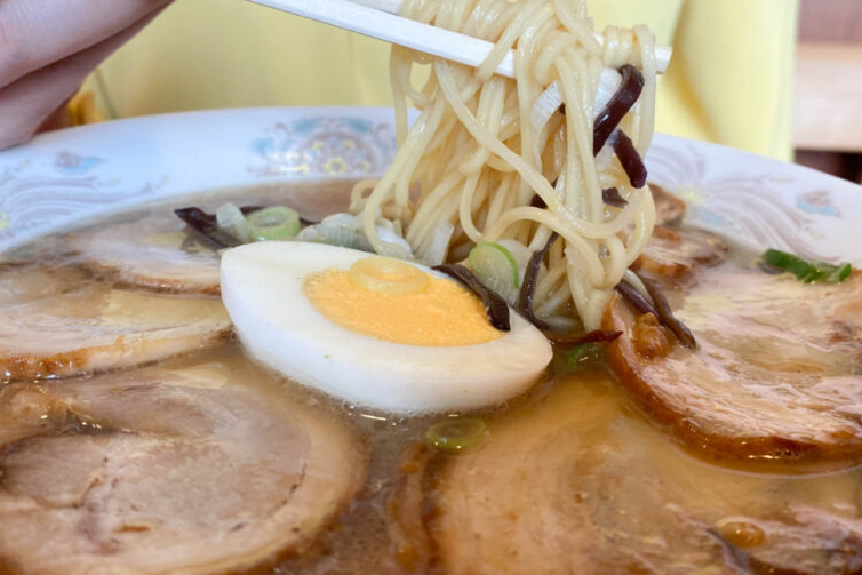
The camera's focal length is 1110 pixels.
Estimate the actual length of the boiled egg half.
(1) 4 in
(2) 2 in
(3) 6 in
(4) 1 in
2
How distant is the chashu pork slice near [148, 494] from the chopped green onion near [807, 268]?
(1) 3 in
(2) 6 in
2
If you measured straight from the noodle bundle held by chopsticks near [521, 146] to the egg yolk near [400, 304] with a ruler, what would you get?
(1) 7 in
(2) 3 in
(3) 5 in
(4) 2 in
4
